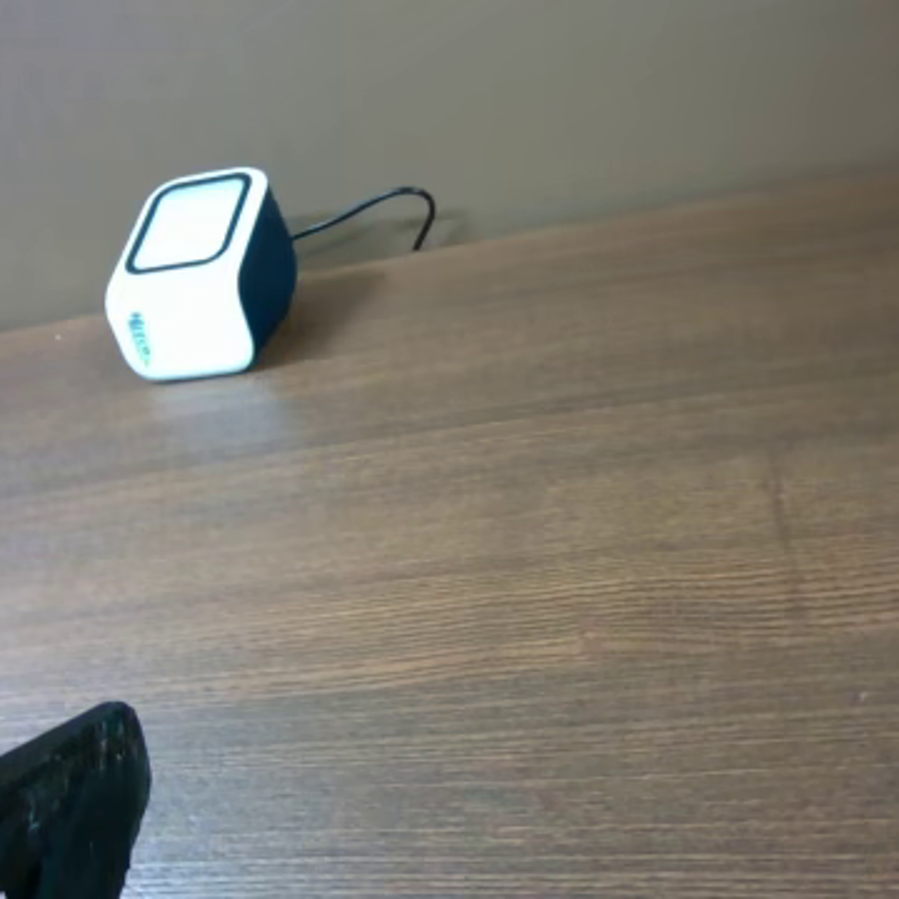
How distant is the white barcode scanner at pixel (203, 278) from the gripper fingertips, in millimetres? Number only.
440
